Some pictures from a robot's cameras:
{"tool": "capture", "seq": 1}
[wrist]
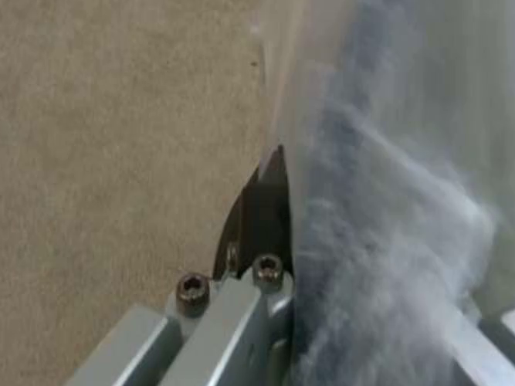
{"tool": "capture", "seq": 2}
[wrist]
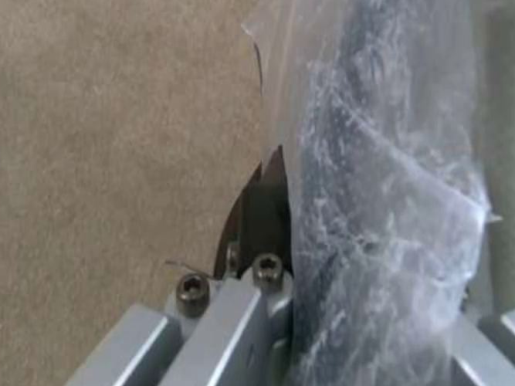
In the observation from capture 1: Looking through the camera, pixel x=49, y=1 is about 21.1 inches away.
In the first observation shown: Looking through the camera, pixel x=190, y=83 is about 21.9 inches away.
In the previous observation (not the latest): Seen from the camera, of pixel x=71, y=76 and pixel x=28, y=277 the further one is pixel x=71, y=76.
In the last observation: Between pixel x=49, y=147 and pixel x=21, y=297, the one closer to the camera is pixel x=21, y=297.
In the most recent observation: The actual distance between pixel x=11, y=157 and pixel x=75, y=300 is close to 5.6 inches.
